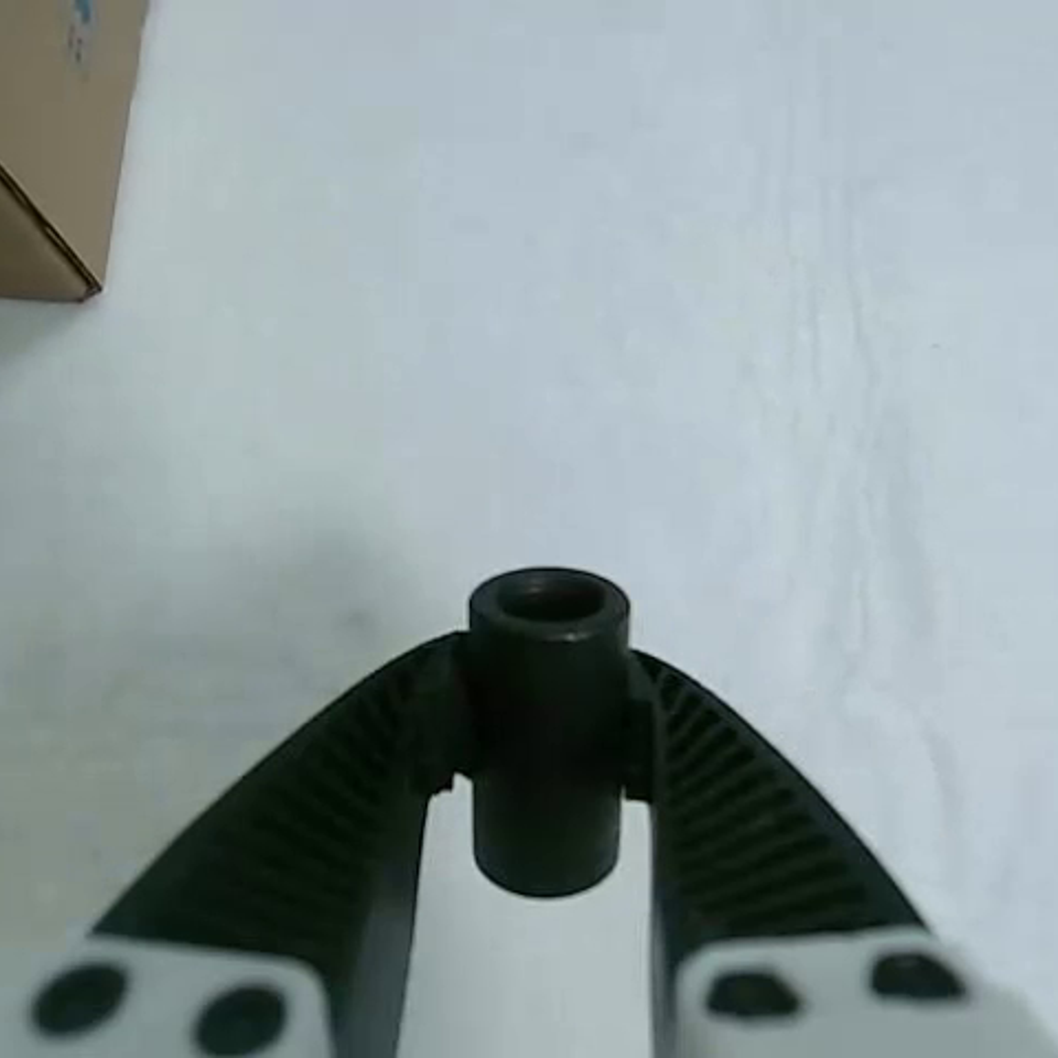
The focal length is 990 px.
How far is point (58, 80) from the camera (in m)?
0.181
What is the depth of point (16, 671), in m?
0.179
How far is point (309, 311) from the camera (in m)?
0.202
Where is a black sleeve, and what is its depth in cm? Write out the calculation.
Location: (547, 759)
Endpoints: (550, 569), (564, 895)
Span in pixels = √((564 − 550)² + (895 − 569)²) = 326 px
Real span ≈ 4.3 cm
Distance = focal length × real span ÷ span in pixels = 990 × 4.3 ÷ 326 = 13.1 cm
